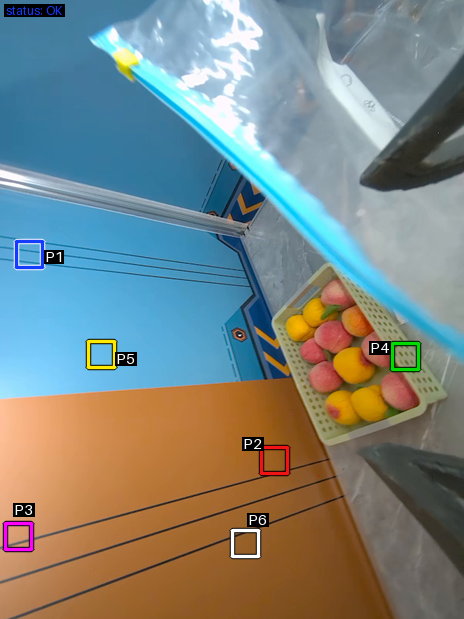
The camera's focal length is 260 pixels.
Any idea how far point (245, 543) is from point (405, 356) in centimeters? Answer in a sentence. It's about 40.7 cm.
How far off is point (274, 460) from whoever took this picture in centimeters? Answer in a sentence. The camera is 55.0 cm from point (274, 460).
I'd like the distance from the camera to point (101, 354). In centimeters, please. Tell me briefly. Roughly 53.7 cm.
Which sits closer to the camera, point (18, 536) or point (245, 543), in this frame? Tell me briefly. Point (18, 536), I think.
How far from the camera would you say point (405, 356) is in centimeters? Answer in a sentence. The depth is 41.5 cm.
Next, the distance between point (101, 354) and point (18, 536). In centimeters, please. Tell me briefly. Roughly 29.0 cm.
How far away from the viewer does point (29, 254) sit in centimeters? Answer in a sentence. It's roughly 60.6 cm from the lens.
